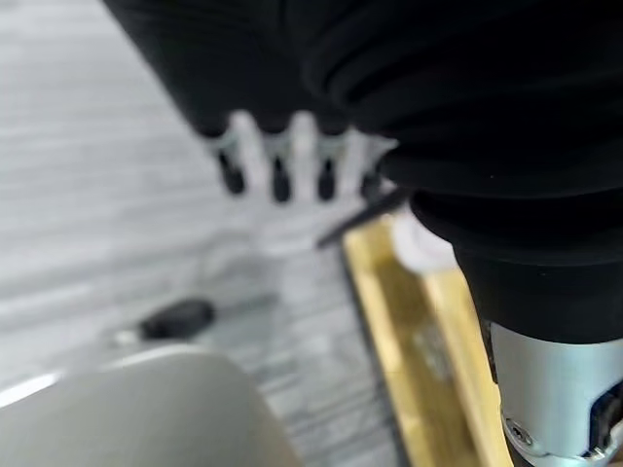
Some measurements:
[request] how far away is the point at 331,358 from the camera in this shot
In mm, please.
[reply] Approximately 636 mm.
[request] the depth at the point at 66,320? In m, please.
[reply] It's roughly 0.507 m from the lens.
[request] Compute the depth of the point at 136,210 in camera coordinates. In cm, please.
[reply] 57.3 cm from the camera.
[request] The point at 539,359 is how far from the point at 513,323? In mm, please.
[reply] 17 mm
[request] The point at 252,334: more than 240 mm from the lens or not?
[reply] yep
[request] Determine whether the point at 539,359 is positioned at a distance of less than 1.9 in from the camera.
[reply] nope
